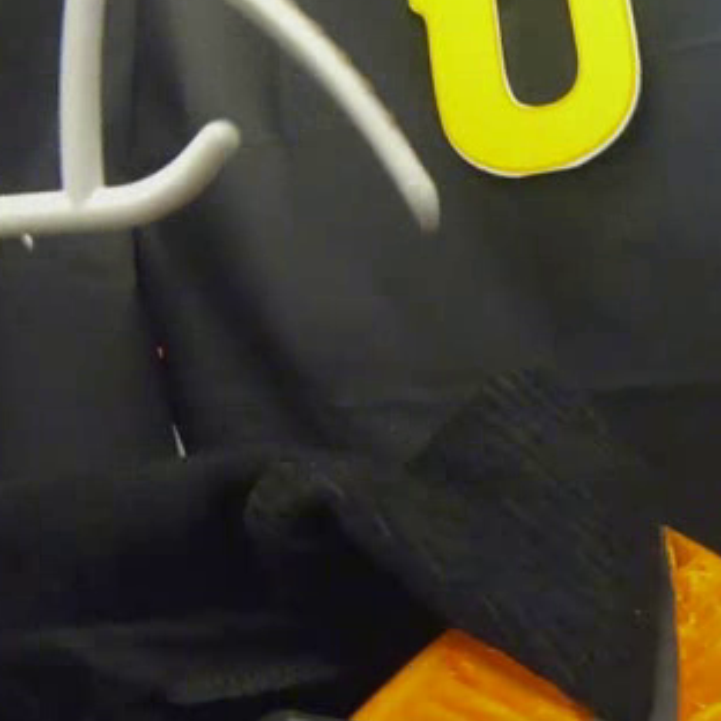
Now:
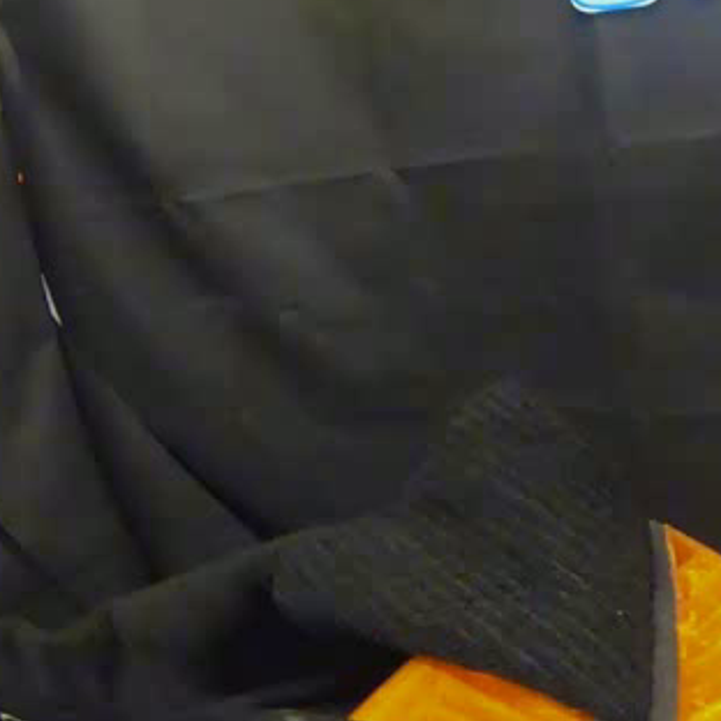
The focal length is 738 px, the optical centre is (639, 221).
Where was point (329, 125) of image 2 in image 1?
[496, 338]
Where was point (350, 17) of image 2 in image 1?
[521, 215]
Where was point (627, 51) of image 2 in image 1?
out of view
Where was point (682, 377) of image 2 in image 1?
out of view
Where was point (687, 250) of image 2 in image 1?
out of view
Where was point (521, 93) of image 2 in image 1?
out of view
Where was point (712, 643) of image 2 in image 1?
on the gripper
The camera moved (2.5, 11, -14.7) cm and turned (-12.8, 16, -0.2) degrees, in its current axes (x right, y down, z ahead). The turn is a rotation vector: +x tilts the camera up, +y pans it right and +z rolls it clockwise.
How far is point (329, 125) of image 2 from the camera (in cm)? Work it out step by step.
Match in image 1: (496, 338)
Lens distortion: too large to triangulate
Estimated depth ≈ 86.5 cm
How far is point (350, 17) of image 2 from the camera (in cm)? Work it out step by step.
Match in image 1: (521, 215)
Lens distortion: too large to triangulate
Estimated depth ≈ 83.3 cm
